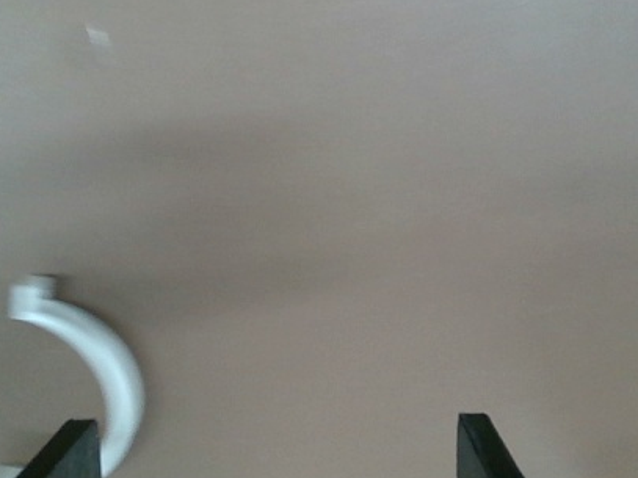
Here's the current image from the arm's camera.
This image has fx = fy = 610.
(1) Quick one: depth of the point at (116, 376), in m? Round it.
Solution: roughly 0.46 m
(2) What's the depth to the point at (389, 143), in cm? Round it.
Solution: roughly 42 cm
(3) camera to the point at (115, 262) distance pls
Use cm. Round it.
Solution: roughly 44 cm
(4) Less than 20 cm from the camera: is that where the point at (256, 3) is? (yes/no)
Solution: no
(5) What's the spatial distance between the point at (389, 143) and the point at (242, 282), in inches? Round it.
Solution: roughly 6 in
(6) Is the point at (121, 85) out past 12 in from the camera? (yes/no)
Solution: yes
